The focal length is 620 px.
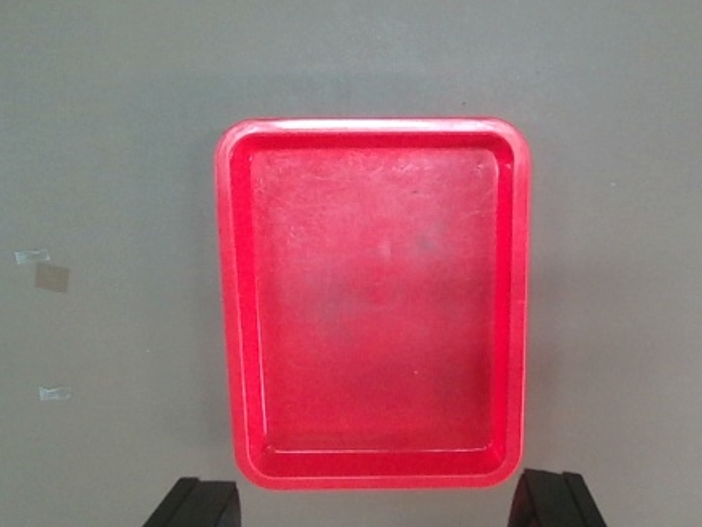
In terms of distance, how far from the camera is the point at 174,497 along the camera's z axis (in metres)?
0.15

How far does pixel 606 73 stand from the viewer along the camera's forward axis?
1.706 feet

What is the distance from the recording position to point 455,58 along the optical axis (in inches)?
20.93

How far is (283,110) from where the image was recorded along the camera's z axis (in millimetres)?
554

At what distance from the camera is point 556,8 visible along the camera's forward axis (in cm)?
51.7

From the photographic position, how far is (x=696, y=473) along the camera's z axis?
566 millimetres

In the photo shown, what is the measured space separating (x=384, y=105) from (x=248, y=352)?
0.25 metres

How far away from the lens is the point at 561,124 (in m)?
0.53

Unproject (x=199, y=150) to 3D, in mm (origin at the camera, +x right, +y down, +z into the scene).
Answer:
(-131, -99, 567)

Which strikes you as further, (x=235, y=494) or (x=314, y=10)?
(x=314, y=10)

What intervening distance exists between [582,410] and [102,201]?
0.48 m

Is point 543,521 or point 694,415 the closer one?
point 543,521

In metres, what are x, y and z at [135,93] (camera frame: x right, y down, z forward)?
(-0.184, -0.146, 0.565)

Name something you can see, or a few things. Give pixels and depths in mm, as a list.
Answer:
- red tray (375, 306): 571 mm

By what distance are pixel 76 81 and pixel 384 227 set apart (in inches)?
11.55

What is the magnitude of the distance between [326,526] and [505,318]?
273 mm

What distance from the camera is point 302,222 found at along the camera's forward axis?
0.57 metres

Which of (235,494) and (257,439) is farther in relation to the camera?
(257,439)
